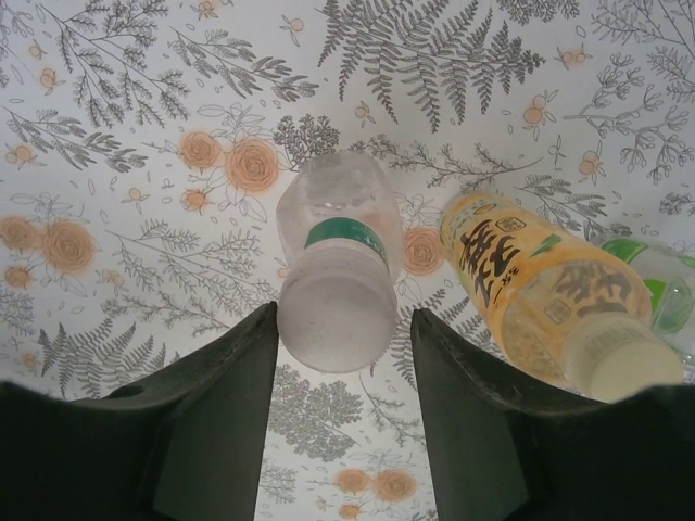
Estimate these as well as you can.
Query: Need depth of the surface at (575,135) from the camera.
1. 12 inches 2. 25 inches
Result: 1. 12 inches
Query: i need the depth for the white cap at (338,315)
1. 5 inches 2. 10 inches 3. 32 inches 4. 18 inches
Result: 1. 5 inches
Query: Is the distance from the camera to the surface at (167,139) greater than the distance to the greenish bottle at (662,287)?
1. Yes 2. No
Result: 1. Yes
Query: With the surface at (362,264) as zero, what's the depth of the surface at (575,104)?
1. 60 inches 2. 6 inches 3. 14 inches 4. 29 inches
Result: 2. 6 inches
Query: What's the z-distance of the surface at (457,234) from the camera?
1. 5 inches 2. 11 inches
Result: 2. 11 inches
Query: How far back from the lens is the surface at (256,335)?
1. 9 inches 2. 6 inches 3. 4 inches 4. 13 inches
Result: 3. 4 inches
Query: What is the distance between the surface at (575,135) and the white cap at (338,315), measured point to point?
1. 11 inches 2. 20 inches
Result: 1. 11 inches
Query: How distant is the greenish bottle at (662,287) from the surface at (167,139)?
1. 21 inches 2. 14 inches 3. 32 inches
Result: 2. 14 inches
